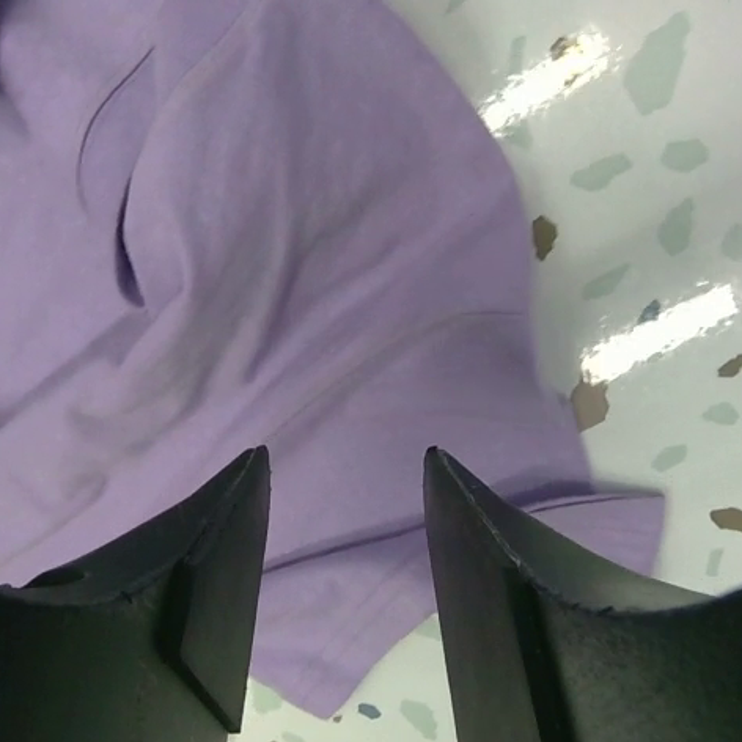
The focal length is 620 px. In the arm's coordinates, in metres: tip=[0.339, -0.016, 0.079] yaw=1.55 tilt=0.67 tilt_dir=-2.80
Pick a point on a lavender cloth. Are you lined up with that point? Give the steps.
Lavender cloth: pixel (157, 236)
Going straight down, the gripper lands at: (399, 390)
Error right in the image ≈ -0.066 m
Error up in the image ≈ 0.053 m
Image right, in the arm's axes = (cos(yaw), sin(yaw)) = (cos(1.55), sin(1.55)) = (0.021, 1.000)
Image up, in the arm's axes = (-sin(yaw), cos(yaw)) = (-1.000, 0.021)
Move = error right * image right + error up * image up = -0.066 * (0.021, 1.000) + 0.053 * (-1.000, 0.021) = (-0.054, -0.065) m
New position = tip + move = (0.339, -0.016) + (-0.054, -0.065) = (0.285, -0.081) m
Length of the move = sqrt((-0.054)^2 + (-0.065)^2) = 0.085 m
Lined up (within 0.02 m)? 0.085 >= 0.02, so no
